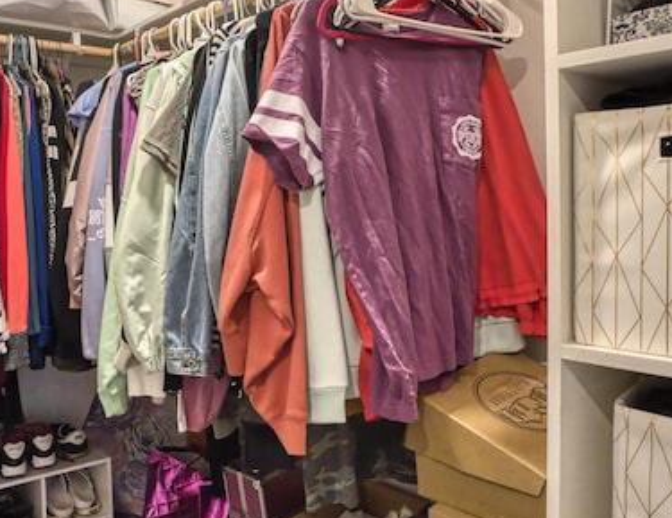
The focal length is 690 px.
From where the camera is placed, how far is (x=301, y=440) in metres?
1.10

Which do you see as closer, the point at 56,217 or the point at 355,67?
the point at 355,67

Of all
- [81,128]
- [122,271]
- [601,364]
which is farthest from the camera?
[81,128]

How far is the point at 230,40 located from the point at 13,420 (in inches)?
54.3

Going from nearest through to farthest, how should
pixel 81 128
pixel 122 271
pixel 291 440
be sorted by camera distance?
pixel 291 440, pixel 122 271, pixel 81 128

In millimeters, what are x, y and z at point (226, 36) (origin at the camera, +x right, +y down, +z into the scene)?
(-226, -462, 1418)

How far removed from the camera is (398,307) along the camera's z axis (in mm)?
1097

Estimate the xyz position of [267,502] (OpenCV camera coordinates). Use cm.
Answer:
(-17, 60, 173)

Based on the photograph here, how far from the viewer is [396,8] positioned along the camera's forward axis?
3.87ft

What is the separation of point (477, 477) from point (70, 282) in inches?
44.8

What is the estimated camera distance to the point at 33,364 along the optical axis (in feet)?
6.57

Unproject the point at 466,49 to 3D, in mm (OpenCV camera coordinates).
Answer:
(245, -391, 1259)

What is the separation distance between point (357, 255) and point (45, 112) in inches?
52.6

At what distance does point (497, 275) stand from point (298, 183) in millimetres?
417

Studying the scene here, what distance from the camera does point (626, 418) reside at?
0.88 m

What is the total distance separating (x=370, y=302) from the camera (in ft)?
3.56

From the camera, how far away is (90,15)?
7.52 ft

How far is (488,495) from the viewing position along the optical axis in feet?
3.62

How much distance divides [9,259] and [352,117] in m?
1.20

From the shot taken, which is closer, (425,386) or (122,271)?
(425,386)

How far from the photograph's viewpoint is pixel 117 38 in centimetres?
238

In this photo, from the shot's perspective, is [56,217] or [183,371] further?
[56,217]

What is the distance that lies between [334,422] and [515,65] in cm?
86
